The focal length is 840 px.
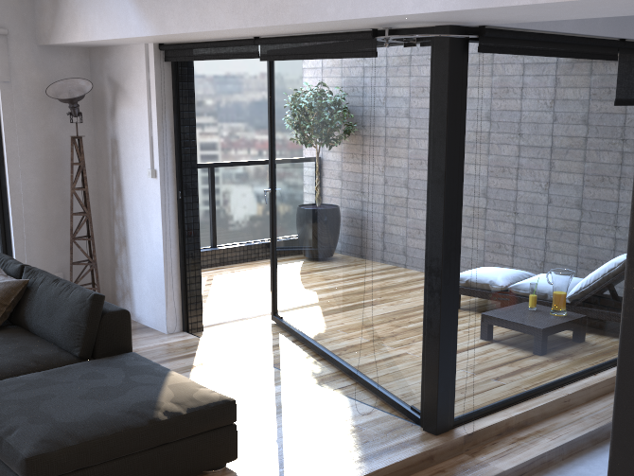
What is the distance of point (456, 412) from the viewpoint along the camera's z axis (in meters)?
4.44

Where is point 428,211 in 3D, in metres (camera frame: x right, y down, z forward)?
(0.56, -0.13, 4.22)

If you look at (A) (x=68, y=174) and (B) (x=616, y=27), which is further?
(A) (x=68, y=174)

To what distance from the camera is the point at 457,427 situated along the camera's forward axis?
441cm

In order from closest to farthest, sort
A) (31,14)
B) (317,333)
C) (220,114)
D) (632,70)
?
1. (632,70)
2. (317,333)
3. (31,14)
4. (220,114)

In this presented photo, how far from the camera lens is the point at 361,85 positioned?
4.92 meters

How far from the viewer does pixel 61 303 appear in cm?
469

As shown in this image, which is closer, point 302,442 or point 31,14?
point 302,442

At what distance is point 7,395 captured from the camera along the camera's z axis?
154 inches

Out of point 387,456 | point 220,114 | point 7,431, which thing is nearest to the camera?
point 7,431

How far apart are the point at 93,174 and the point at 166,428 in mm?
3533

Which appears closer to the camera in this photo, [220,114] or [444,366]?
[444,366]

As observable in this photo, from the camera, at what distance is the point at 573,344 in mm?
5095

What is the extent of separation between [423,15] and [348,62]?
1574mm

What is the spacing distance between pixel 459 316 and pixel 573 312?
3.55ft

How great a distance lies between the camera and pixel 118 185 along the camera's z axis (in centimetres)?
651

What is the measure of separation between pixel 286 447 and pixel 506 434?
126 centimetres

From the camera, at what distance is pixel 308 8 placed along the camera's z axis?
3.96m

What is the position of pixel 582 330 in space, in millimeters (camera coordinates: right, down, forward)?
(1657, 576, 5134)

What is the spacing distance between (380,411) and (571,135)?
6.24 feet

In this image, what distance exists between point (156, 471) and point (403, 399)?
5.12 ft

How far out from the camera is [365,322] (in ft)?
16.6

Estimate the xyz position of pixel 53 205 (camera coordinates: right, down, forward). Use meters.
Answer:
(-2.01, -0.24, 6.58)
